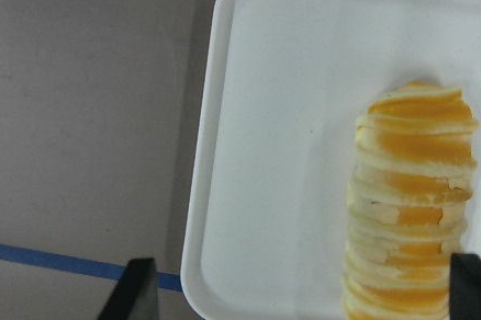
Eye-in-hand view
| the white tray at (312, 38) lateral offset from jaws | 16 mm to the right |
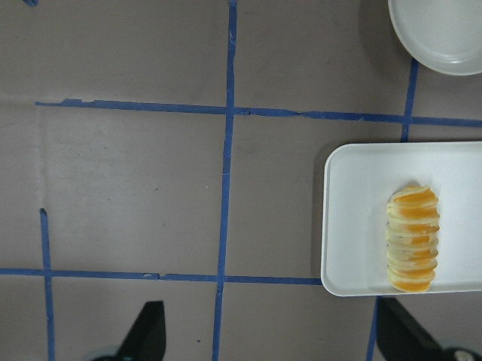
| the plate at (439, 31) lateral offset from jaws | 236 mm to the right |
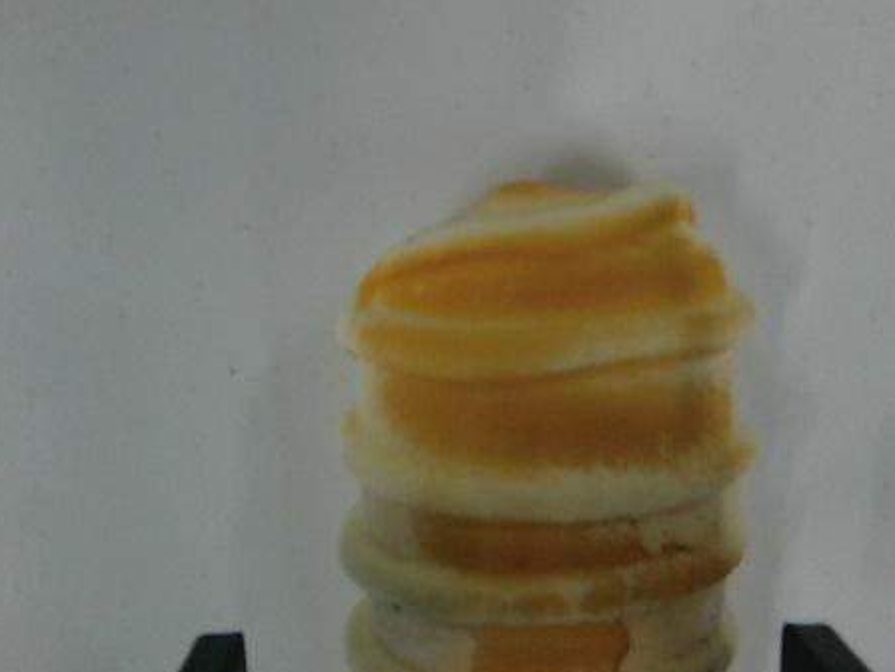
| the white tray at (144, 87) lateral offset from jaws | 63 mm to the left |
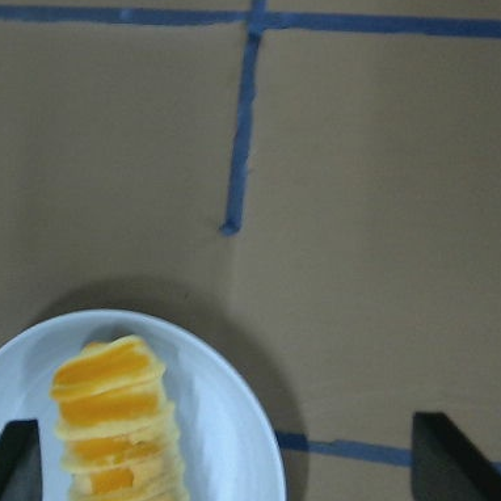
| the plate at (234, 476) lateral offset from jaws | 21 mm to the right |
